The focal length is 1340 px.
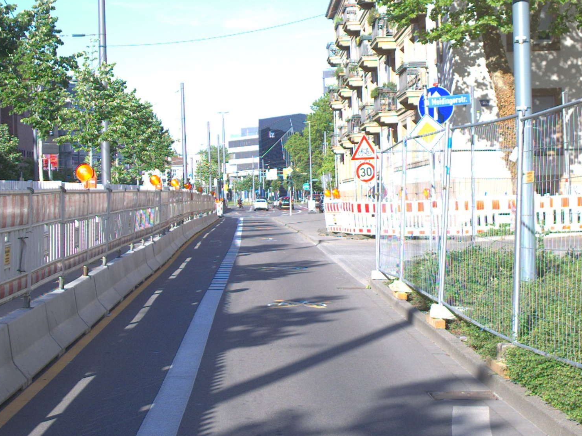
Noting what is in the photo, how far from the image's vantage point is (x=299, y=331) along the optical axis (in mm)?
14876

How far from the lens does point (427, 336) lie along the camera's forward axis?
1445cm

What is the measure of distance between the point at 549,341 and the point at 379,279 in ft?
39.0

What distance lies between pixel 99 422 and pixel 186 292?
36.5ft

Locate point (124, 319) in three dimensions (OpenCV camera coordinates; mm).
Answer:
(-2011, 1221, 16208)

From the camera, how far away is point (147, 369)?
11.8 m

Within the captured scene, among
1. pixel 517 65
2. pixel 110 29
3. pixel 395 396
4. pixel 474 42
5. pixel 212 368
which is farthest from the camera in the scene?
pixel 110 29

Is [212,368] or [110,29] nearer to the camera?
[212,368]

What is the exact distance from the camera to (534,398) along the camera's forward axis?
30.9ft

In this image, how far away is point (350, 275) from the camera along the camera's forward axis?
79.9 ft

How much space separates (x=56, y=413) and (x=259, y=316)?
24.2ft

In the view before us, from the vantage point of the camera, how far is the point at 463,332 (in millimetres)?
14042

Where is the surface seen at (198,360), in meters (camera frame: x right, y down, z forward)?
(-0.86, 1.31, 12.40)

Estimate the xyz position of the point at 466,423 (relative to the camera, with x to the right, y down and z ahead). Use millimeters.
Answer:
(1187, 1378, 9083)

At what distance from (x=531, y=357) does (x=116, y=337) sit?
5568mm

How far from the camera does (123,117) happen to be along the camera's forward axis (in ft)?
141

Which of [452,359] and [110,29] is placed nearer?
[452,359]

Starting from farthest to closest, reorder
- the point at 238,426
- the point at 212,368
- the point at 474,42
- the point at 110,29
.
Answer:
the point at 110,29 > the point at 474,42 > the point at 212,368 > the point at 238,426

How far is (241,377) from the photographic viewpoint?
37.0 ft

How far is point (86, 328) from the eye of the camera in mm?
14054

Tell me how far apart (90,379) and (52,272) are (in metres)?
1.87

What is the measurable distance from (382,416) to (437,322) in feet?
16.9

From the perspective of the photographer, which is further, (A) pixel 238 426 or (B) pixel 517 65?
(B) pixel 517 65
